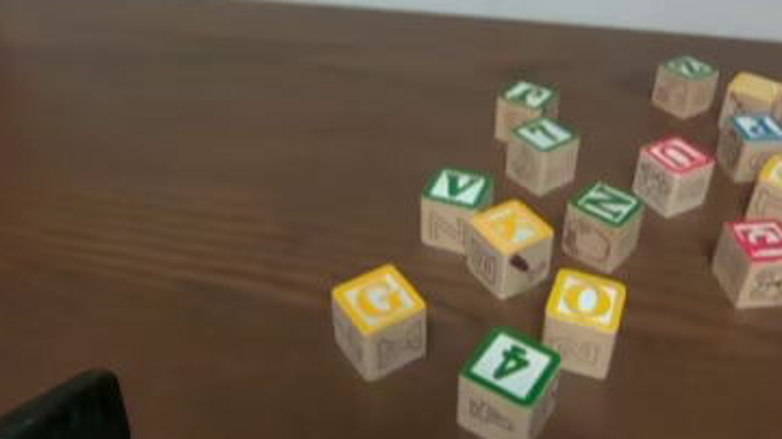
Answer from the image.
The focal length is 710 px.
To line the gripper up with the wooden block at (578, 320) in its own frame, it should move 5 cm to the right and 11 cm down.
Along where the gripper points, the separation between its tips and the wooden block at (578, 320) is 16 cm.
